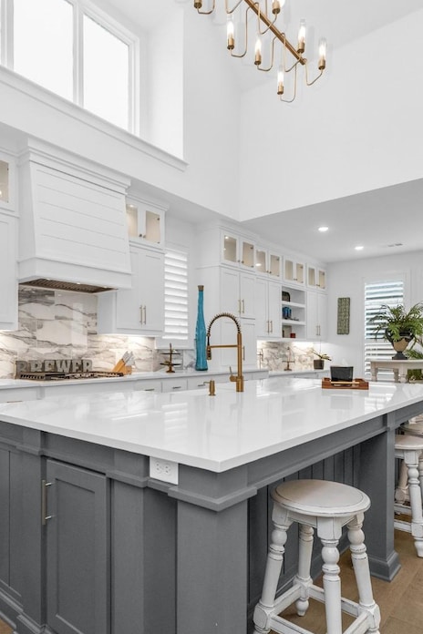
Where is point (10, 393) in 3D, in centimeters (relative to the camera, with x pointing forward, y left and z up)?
(347, 161, -61)

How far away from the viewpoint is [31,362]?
428cm

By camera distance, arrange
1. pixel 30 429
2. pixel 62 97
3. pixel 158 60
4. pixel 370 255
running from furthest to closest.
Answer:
1. pixel 370 255
2. pixel 158 60
3. pixel 62 97
4. pixel 30 429

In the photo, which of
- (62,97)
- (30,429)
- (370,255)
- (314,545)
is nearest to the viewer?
(30,429)

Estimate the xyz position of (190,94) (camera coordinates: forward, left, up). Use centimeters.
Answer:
(537, 25, 261)

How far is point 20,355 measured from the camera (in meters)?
4.24

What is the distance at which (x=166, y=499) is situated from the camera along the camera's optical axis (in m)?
1.28

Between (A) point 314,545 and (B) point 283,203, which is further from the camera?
(B) point 283,203

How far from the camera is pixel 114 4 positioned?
16.7ft

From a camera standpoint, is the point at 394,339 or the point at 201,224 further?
the point at 201,224

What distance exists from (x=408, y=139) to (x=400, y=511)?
377 centimetres

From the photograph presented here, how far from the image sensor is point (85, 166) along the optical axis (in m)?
4.31

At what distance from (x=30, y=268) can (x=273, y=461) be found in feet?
10.4

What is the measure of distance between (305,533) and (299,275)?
22.4 feet

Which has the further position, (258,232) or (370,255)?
(370,255)

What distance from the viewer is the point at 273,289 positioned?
7248 millimetres

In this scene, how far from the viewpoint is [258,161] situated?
600 centimetres

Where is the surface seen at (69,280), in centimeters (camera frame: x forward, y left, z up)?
(405, 130, 33)

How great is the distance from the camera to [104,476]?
1.35 meters

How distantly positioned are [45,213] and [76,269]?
0.55m

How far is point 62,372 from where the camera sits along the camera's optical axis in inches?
170

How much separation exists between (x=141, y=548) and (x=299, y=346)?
7792 mm

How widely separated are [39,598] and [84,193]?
11.7 ft
